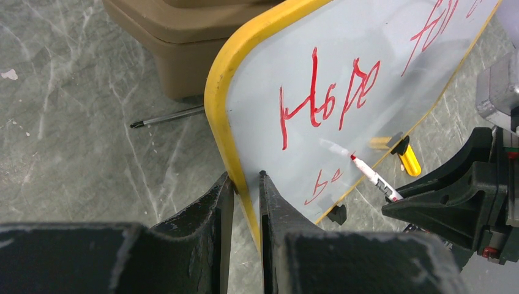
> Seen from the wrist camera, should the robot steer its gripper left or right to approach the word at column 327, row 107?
right
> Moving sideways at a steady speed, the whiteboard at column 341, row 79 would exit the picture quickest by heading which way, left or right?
right
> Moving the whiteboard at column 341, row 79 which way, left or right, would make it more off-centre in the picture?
right
